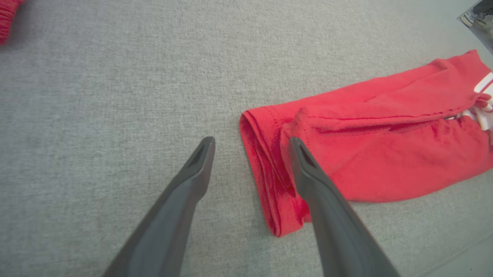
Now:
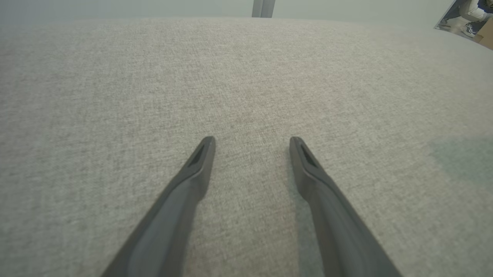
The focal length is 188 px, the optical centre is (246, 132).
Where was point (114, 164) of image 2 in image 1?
[177, 20]
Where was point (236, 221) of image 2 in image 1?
[236, 60]
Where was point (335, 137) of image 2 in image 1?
[302, 44]
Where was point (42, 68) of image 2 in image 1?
out of view
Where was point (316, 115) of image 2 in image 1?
[295, 30]
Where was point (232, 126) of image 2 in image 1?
[243, 21]
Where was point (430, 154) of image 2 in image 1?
[356, 71]
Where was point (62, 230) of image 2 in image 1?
[153, 40]
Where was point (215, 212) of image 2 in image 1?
[227, 54]
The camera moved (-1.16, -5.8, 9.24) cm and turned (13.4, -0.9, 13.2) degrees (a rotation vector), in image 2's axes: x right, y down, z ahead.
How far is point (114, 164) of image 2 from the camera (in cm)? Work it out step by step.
Same point in image 1: (177, 20)
Lens distortion: small
With the camera's turn undone = (177, 20) rotated by (-13.4, 0.9, -13.2) degrees = (170, 89)
Disparity in y = 89 - 164 = -75 px
Pixels from centre = 89 - 132 = -43 px
Depth = (focal length * move down - pixels from centre * move ahead) / disparity = (188 * (-5.8) - (-43) * 9.24) / (-75) = (-1090.4 - (-397.32)) / (-75) = -693.08 / (-75) = 9.2 cm
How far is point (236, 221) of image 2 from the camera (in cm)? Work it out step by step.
Same point in image 1: (236, 60)
Lens distortion: small
With the camera's turn undone = (236, 60) rotated by (-13.4, 0.9, -13.2) degrees = (229, 110)
Disparity in y = 110 - 221 = -111 px
Pixels from centre = 110 - 132 = -22 px
Depth = (focal length * move down - pixels from centre * move ahead) / disparity = (188 * (-5.8) - (-22) * 9.24) / (-111) = (-1090.4 - (-203.28)) / (-111) = -887.12 / (-111) = 8.0 cm
